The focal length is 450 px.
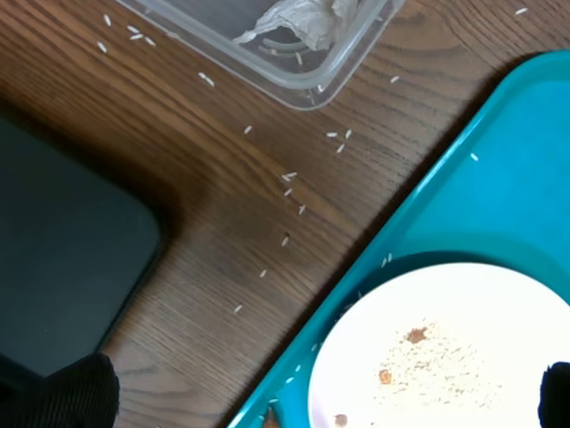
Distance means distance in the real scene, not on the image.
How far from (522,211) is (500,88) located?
0.257 ft

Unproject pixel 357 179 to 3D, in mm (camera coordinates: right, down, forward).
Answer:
(45, -21, 274)

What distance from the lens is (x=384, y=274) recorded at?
27.9 centimetres

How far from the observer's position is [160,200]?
0.29 m

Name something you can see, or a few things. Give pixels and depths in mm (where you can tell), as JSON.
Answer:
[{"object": "crumpled napkin", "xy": [308, 8], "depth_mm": 219}, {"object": "clear tub", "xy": [301, 77]}]

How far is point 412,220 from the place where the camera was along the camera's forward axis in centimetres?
27.1

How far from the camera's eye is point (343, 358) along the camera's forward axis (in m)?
0.28

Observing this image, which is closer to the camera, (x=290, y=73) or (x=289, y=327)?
(x=290, y=73)

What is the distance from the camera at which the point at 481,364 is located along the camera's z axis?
27.7 centimetres

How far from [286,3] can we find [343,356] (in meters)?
0.21

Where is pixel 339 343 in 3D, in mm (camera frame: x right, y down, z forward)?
(35, 82, 279)

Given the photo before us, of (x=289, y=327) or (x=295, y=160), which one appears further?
(x=289, y=327)

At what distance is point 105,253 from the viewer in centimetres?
29.1

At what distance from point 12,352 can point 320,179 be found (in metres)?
0.23

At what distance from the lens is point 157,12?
26.3 centimetres

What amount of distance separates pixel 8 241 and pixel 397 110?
25.4 centimetres

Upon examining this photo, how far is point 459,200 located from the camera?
0.27 meters
